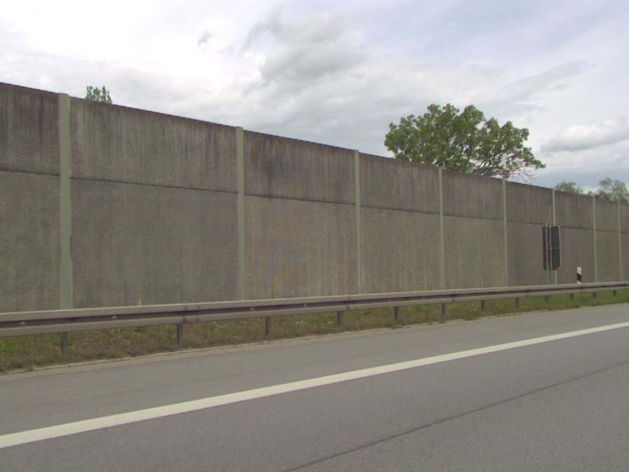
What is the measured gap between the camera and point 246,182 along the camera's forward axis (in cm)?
1292

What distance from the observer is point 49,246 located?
957 cm

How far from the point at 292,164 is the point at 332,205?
162 cm

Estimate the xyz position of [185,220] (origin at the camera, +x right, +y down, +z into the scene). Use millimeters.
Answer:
(-2627, -302, 11662)

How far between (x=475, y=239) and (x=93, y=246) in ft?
43.5

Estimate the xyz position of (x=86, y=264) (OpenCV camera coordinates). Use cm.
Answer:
(-406, 48, 1004)

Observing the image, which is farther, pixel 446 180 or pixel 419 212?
pixel 446 180

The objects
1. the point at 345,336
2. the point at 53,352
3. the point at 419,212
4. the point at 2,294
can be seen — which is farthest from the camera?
the point at 419,212

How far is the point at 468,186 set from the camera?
64.3 feet

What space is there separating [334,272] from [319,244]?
0.88 m

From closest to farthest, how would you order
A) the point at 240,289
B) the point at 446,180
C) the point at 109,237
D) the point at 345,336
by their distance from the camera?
the point at 109,237 → the point at 345,336 → the point at 240,289 → the point at 446,180

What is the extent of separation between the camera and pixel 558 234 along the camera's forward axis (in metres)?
21.5

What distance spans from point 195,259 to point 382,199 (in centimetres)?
648

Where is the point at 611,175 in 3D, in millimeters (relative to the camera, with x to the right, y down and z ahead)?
(36253, -7091, 76899)

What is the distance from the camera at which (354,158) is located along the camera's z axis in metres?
15.6

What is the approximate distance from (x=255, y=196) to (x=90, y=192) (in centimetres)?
395

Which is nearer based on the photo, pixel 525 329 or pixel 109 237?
pixel 109 237

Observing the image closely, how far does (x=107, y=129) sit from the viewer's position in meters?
10.5

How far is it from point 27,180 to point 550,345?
9.36 m

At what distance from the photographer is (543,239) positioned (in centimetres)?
2322

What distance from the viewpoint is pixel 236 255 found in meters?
12.6

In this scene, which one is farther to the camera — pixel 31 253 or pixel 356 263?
pixel 356 263

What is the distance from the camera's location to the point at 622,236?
2895cm
